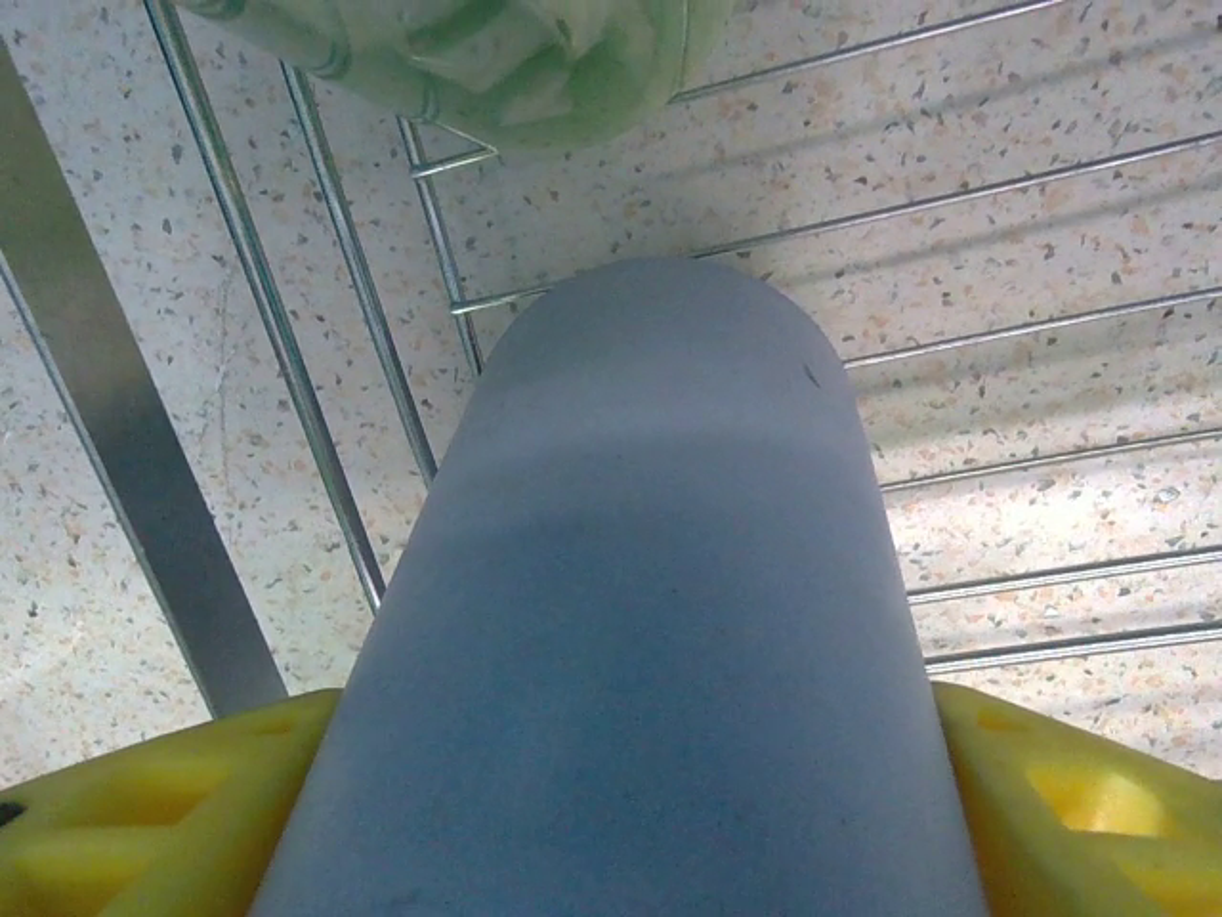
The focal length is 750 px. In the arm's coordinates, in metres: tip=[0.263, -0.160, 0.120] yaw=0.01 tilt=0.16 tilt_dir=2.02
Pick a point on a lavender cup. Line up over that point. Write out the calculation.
Lavender cup: pixel (631, 633)
Where the gripper would land: (653, 453)
Error right in the image ≈ 0.003 m
Error up in the image ≈ 0.026 m, after correcting for the viewing angle (in raw pixels, the point is below the landing spot)
Image right, in the arm's axes = (cos(yaw), sin(yaw)) = (cos(0.01), sin(0.01)) = (1.000, 0.010)
Image up, in the arm's axes = (-sin(yaw), cos(yaw)) = (-0.010, 1.000)
Move = error right × image right + error up × image up = 0.003 × (1.000, 0.010) + 0.026 × (-0.010, 1.000) = (0.003, 0.026) m
Goal = tip + move = (0.263, -0.160) + (0.003, 0.026) = (0.266, -0.134) m
Distance to move = √(0.003² + 0.026²) = 0.026 m
Lined up to begin with (within 0.02 m)? 0.026 ≥ 0.02, so no
